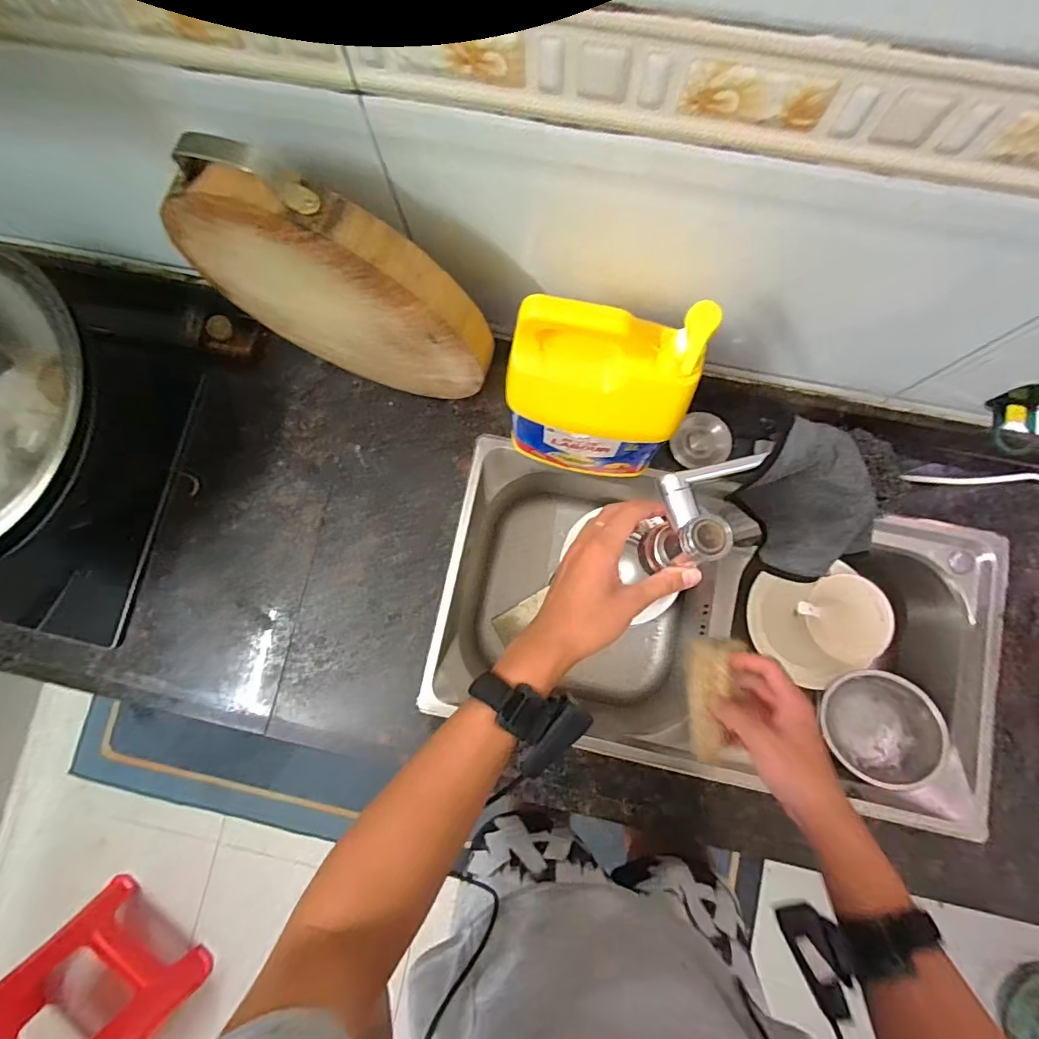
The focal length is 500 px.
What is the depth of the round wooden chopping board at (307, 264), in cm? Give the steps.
Edges: (168, 189), (490, 363)
True size ≈ 39.6 cm
Size in pixels = √((490 - 168)² + (363 - 189)²) = 366 px
Distance from the camera = focal length · true size / size in pixels = 500 · 39.6 / 366 = 54.1 cm
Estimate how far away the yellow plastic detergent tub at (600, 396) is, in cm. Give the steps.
Edges: (505, 381), (699, 381)
True size ≈ 21.1 cm
Size in pixels = 699 - 505 = 194 px
Distance from the camera = focal length · true size / size in pixels = 500 · 21.1 / 194 = 54.4 cm
